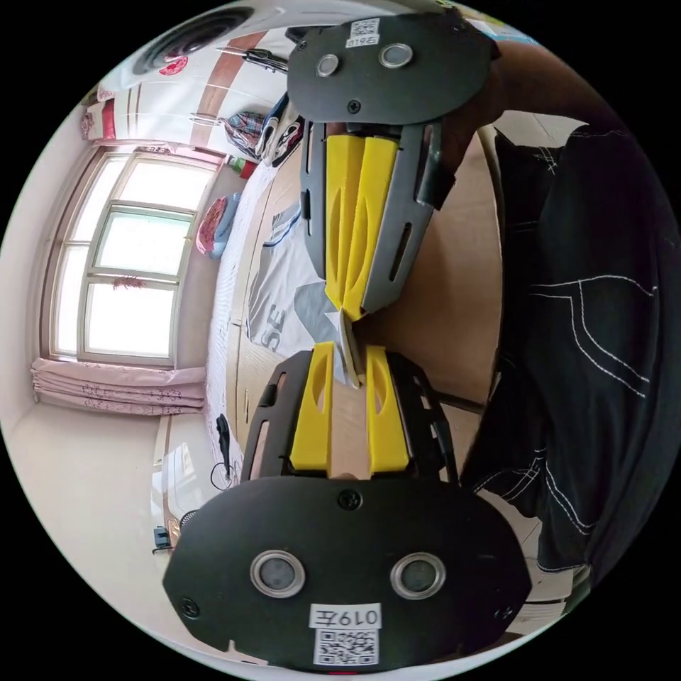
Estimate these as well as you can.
Please report the distance between the lens and pixel x=228, y=262. Answer in metres. Answer in a sentence.
Answer: Pixel x=228, y=262 sits 1.716 meters from the camera.
If you stretched a string from pixel x=348, y=462 straight to pixel x=228, y=262, how long would it be, in metres? Answer in a sentence.
Answer: Pixel x=228, y=262 lies at a distance from pixel x=348, y=462 of about 2.125 meters.
What distance separates pixel x=237, y=411 from the camera, in metres? Answer in a sentence.
Answer: The camera is separated from pixel x=237, y=411 by 0.864 meters.
